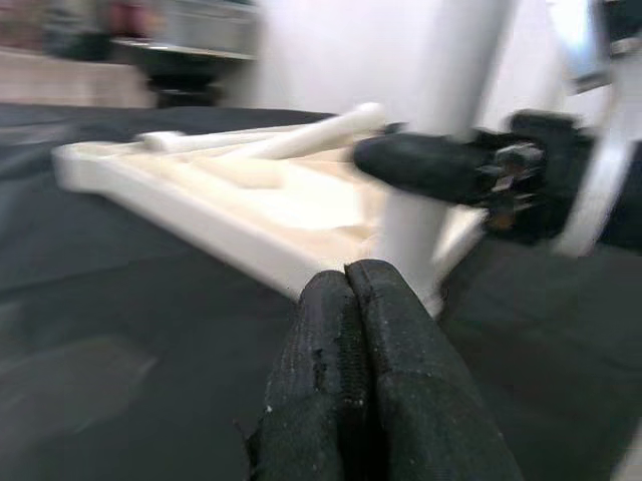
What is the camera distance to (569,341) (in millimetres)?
293

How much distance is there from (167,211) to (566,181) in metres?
0.28

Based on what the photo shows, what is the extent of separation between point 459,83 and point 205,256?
20.9 cm

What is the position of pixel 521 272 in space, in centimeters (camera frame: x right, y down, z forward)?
(18.6, 2.9, 38.7)

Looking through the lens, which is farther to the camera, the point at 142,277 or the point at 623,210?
the point at 142,277

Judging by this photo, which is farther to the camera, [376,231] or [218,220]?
[218,220]

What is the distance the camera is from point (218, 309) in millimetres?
250

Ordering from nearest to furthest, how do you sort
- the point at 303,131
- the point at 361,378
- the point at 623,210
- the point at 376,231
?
the point at 361,378
the point at 623,210
the point at 376,231
the point at 303,131

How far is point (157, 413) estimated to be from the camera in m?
0.18

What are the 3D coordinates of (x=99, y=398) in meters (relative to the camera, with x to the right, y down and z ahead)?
(-0.098, 0.069, 0.178)

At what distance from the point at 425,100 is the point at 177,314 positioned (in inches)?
7.01

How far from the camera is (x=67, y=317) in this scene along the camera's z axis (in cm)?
22.1

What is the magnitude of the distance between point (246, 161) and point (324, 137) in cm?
15.4

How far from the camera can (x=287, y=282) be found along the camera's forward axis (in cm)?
27.9

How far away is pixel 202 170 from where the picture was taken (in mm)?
403

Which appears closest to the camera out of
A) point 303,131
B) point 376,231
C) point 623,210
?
point 623,210

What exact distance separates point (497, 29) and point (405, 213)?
0.09 m

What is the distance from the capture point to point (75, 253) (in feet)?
0.91

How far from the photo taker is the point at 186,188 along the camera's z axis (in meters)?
0.34

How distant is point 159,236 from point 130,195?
0.06 metres

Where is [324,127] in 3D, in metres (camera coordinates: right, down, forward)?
(0.000, -0.157, 0.566)

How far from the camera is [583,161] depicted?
166 millimetres

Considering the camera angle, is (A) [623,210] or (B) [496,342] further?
(B) [496,342]
